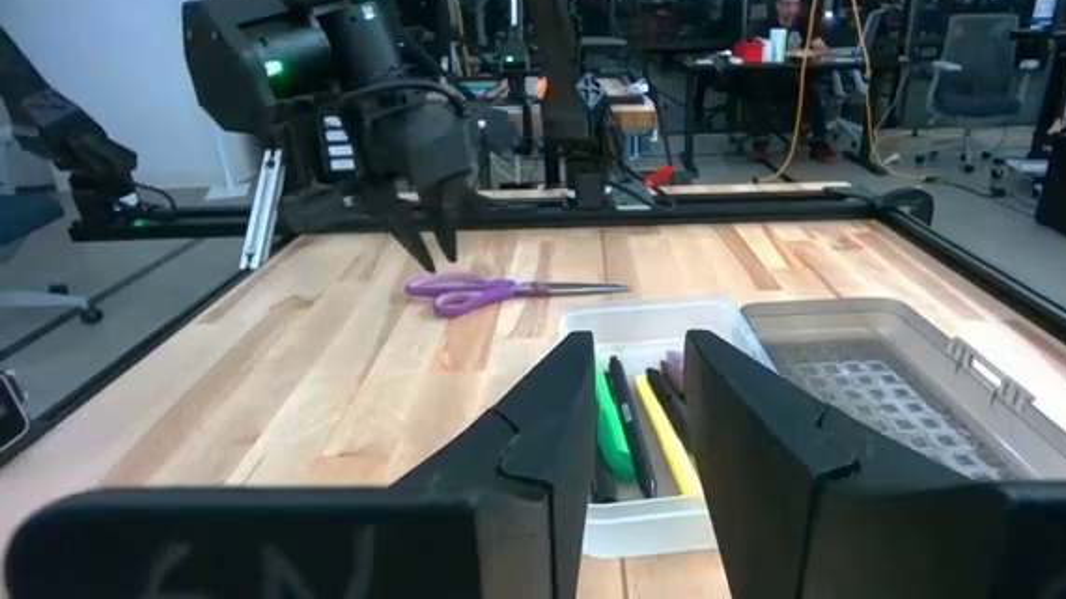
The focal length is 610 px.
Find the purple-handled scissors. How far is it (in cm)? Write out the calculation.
Pixel: (462, 292)
Edges: (407, 294), (596, 294)
Apparent size = 596 - 407 = 189 px
Actual size ~ 18.6 cm
Distance = focal length * actual size / apparent size = 610 * 18.6 / 189 = 60.0 cm
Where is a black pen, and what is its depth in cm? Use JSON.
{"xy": [620, 385], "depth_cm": 41.0}
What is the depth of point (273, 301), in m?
0.60
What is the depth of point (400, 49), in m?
0.42
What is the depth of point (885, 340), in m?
0.47
